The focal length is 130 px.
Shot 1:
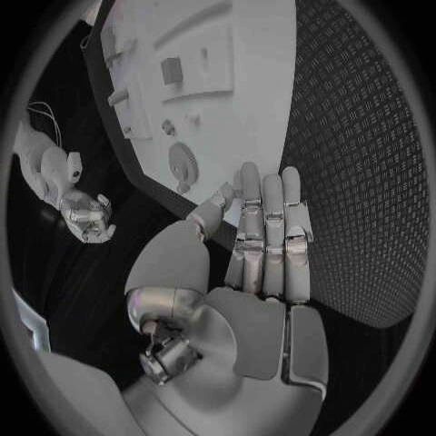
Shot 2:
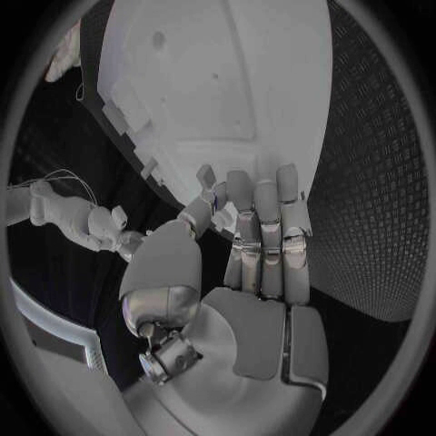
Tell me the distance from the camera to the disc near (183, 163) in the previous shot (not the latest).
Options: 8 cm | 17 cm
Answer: 17 cm
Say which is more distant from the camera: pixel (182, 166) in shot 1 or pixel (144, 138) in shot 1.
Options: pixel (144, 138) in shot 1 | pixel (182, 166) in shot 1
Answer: pixel (144, 138) in shot 1
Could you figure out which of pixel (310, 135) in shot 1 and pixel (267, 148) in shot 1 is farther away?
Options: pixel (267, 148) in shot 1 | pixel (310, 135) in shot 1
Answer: pixel (267, 148) in shot 1
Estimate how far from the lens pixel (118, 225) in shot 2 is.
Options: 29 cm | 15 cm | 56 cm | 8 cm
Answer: 29 cm
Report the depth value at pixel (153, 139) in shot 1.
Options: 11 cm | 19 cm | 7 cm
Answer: 19 cm
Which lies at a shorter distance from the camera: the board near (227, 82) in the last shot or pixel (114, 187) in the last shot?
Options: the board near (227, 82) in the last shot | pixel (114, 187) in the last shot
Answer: the board near (227, 82) in the last shot
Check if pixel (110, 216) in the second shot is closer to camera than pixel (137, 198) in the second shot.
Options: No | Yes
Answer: Yes
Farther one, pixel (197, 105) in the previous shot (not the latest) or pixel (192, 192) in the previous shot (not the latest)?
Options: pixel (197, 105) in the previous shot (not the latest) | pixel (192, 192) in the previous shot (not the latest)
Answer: pixel (192, 192) in the previous shot (not the latest)
